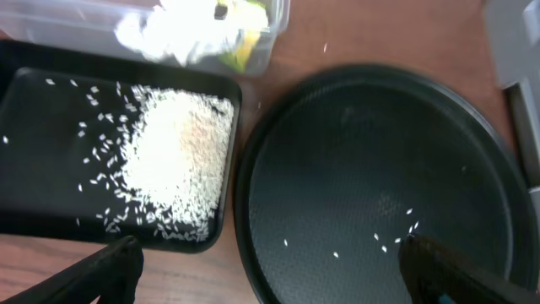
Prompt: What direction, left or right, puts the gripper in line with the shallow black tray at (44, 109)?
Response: left

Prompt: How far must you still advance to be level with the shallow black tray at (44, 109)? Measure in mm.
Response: 221 mm

